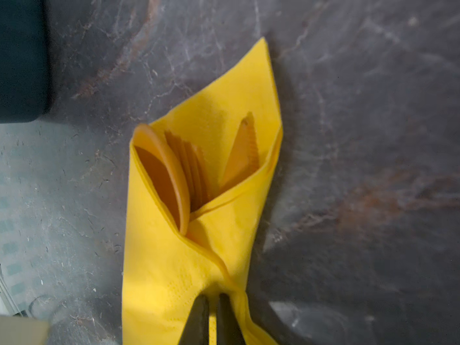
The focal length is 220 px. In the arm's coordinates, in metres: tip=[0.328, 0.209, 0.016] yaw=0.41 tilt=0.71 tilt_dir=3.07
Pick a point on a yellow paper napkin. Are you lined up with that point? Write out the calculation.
Yellow paper napkin: pixel (163, 269)
Where the gripper would land if lowered straight down: (220, 301)
Gap right in the picture ≈ -0.020 m
Gap up in the picture ≈ 0.014 m
Picture right, in the arm's axes = (cos(yaw), sin(yaw)) = (cos(0.41), sin(0.41)) = (0.917, 0.399)
Picture up, in the arm's axes = (-sin(yaw), cos(yaw)) = (-0.399, 0.917)
Move = gap right × picture right + gap up × picture up = -0.020 × (0.917, 0.399) + 0.014 × (-0.399, 0.917) = (-0.024, 0.005) m
Goal = tip + move = (0.328, 0.209) + (-0.024, 0.005) = (0.304, 0.214) m
Distance to move = √((-0.024)² + 0.005²) = 0.025 m
Lined up (within 0.02 m)? 0.025 ≥ 0.02, so no
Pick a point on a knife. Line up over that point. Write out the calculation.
Knife: pixel (242, 155)
Where the gripper would land if lowered straight down: (220, 301)
Gap right in the picture ≈ 0.014 m
Gap up in the picture ≈ 0.063 m
Picture right, in the arm's axes = (cos(yaw), sin(yaw)) = (cos(0.41), sin(0.41)) = (0.917, 0.399)
Picture up, in the arm's axes = (-sin(yaw), cos(yaw)) = (-0.399, 0.917)
Move = gap right × picture right + gap up × picture up = 0.014 × (0.917, 0.399) + 0.063 × (-0.399, 0.917) = (-0.012, 0.063) m
Goal = tip + move = (0.328, 0.209) + (-0.012, 0.063) = (0.316, 0.272) m
Distance to move = √((-0.012)² + 0.063²) = 0.064 m
Already lined up (within 0.02 m)? 0.064 ≥ 0.02, so no
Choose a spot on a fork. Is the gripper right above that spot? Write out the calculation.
Fork: pixel (193, 169)
Where the gripper would land if lowered straight down: (220, 301)
Gap right in the picture ≈ -0.008 m
Gap up in the picture ≈ 0.057 m
Picture right, in the arm's axes = (cos(yaw), sin(yaw)) = (cos(0.41), sin(0.41)) = (0.917, 0.399)
Picture up, in the arm's axes = (-sin(yaw), cos(yaw)) = (-0.399, 0.917)
Move = gap right × picture right + gap up × picture up = -0.008 × (0.917, 0.399) + 0.057 × (-0.399, 0.917) = (-0.030, 0.049) m
Goal = tip + move = (0.328, 0.209) + (-0.030, 0.049) = (0.298, 0.258) m
Distance to move = √((-0.030)² + 0.049²) = 0.057 m
Lined up (within 0.02 m)? 0.057 ≥ 0.02, so no
